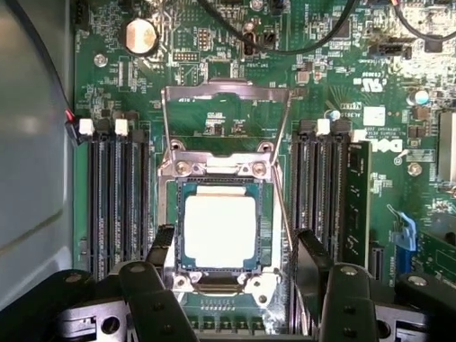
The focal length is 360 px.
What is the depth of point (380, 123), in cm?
21.7
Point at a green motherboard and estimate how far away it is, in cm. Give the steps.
Pixel: (381, 84)
Endpoints: (76, 160), (438, 163)
Apparent span = sqrt((438 - 76)^2 + (163 - 160)^2) = 362 px
Real span: about 22.4 cm
Depth = focal length * real span / apparent span = 360 * 22.4 / 362 = 22.3 cm
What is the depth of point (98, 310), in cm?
8.8
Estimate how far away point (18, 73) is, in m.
0.158
